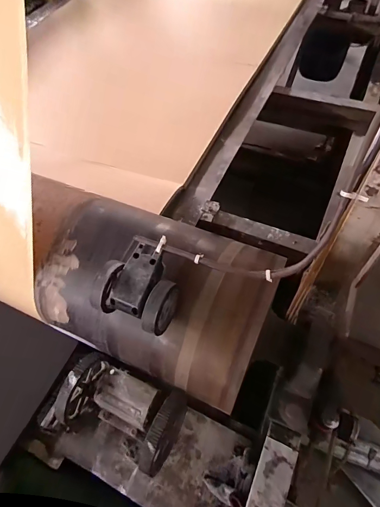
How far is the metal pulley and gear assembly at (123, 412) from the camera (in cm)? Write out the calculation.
Opposite edges: (65, 379), (176, 441)
Real size: about 17.5 cm
Size in the image = sqrt((176 - 65)^2 + (441 - 379)^2) = 127 px
Focal length: about 330 px
Depth = focal length * real size / size in the image = 330 * 17.5 / 127 = 45.5 cm
